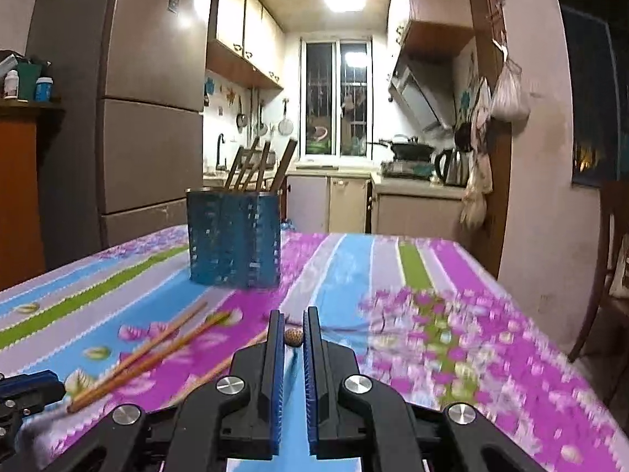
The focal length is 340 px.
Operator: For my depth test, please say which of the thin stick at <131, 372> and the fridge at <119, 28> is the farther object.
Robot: the fridge
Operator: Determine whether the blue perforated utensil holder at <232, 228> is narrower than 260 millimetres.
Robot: yes
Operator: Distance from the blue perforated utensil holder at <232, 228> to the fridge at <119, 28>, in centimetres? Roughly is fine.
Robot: 83 centimetres
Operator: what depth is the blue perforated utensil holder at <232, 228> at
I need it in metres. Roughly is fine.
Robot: 0.47 metres
